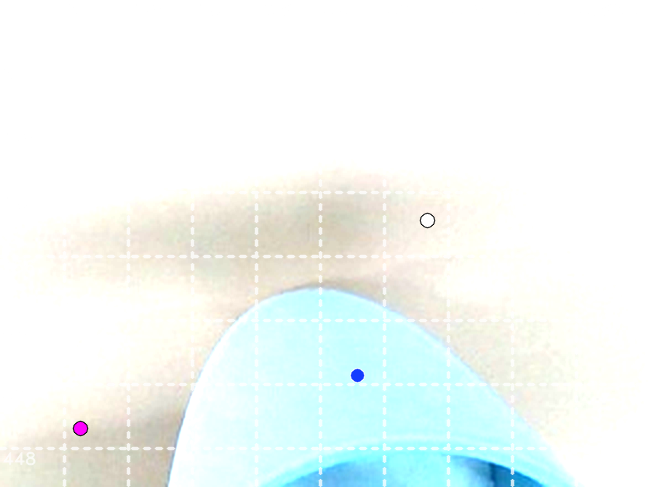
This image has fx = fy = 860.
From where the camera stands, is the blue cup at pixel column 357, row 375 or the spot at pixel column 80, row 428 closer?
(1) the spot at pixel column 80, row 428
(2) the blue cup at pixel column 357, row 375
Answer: (2)
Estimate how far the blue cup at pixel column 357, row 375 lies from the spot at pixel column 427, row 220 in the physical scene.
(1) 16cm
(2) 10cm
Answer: (2)
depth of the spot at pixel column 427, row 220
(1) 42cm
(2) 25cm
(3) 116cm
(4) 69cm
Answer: (2)
